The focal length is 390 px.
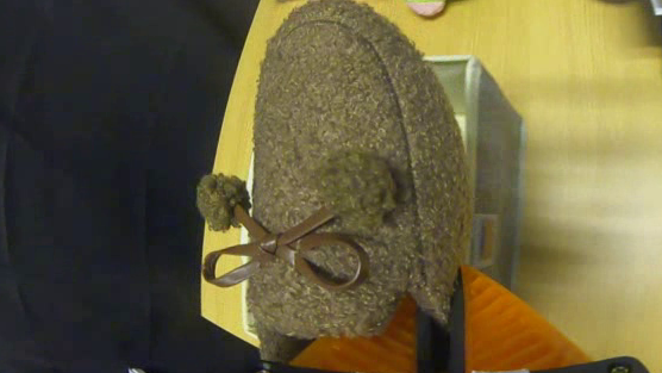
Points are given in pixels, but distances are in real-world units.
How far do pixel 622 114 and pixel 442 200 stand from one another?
0.316 metres

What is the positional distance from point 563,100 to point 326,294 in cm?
35.1

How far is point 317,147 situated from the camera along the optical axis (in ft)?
0.411

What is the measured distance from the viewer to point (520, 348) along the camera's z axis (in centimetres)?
8.4

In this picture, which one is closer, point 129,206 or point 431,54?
point 431,54

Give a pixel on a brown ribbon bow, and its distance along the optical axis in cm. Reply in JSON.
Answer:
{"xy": [285, 248], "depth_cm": 12.6}

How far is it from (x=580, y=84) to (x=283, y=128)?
0.343 m

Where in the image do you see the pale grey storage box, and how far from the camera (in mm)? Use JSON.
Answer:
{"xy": [495, 144], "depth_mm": 272}

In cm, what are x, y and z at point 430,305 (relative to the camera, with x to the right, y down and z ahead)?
(2.7, 4.2, 11.2)

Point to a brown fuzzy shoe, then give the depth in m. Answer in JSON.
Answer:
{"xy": [358, 151], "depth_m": 0.117}

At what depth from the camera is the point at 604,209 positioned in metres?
0.307

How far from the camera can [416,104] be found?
11.7 cm

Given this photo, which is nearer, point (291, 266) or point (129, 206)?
point (291, 266)

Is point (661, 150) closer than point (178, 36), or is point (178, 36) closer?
point (661, 150)

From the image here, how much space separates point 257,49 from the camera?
0.656 meters

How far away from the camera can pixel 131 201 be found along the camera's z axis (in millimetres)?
918

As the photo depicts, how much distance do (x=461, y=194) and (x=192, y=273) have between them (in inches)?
42.38

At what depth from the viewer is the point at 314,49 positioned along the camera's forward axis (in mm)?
128

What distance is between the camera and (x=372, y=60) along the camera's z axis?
11.9 centimetres

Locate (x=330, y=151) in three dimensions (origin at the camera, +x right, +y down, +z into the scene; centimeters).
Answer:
(0.0, -1.2, 12.2)
